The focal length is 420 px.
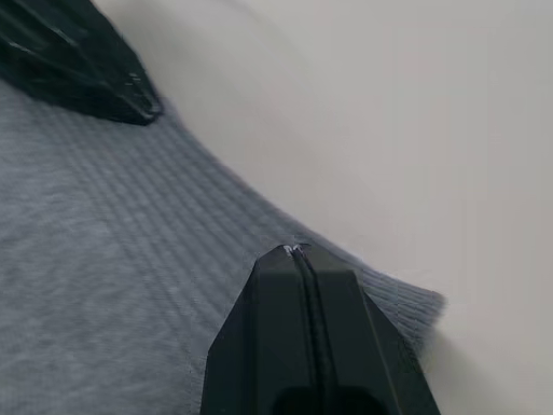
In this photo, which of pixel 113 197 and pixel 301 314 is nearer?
pixel 301 314

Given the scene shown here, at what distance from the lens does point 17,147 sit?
12.5cm

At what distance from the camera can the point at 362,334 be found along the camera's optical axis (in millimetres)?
64

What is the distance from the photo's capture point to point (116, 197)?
0.373 feet

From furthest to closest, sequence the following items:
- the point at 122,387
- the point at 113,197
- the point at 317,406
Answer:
1. the point at 113,197
2. the point at 122,387
3. the point at 317,406

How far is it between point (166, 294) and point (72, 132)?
0.227 ft

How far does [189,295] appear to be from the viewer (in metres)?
0.095

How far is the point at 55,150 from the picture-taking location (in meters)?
0.126

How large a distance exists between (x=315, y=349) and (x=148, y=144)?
0.293 feet

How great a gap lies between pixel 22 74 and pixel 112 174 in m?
0.048

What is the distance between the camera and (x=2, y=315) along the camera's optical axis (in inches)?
3.68

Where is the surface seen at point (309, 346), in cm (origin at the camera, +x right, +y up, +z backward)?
(0.5, -2.0, -6.2)

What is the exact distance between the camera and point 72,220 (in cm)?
10.8

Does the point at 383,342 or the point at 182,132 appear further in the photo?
the point at 182,132

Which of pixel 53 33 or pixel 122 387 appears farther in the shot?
pixel 53 33

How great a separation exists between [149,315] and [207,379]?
3.6 centimetres

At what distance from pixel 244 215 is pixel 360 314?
4.9cm

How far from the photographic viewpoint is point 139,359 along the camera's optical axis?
86 mm

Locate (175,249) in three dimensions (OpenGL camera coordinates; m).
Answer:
(-0.025, -0.010, -0.102)

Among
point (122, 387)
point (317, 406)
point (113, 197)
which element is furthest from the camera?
point (113, 197)

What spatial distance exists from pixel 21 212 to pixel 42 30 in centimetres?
5.6

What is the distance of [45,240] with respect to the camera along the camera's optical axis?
0.104m

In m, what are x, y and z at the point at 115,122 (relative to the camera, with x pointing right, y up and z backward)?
(-0.052, 0.027, -0.134)
